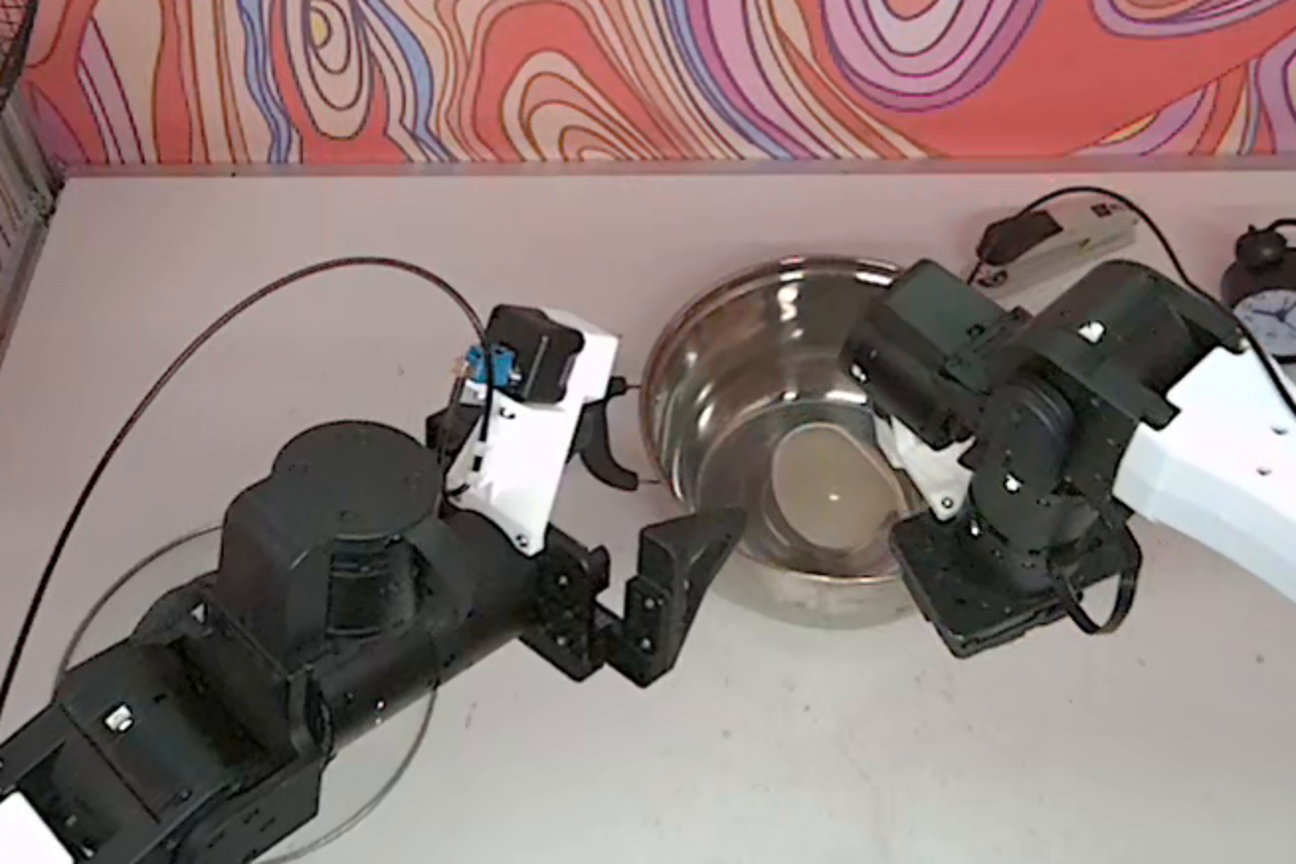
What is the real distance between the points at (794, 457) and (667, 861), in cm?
26.0
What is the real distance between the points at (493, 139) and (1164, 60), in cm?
56.3
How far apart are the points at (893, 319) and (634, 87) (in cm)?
62.5
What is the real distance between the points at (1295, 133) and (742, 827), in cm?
78.1
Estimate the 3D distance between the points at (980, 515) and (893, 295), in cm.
10.6
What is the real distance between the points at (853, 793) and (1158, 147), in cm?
65.0
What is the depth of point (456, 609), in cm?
55.1
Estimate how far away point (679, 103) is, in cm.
122.0
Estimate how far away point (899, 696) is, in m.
0.927
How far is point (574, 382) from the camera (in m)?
0.564
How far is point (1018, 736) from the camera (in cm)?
91.3
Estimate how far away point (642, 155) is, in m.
1.257
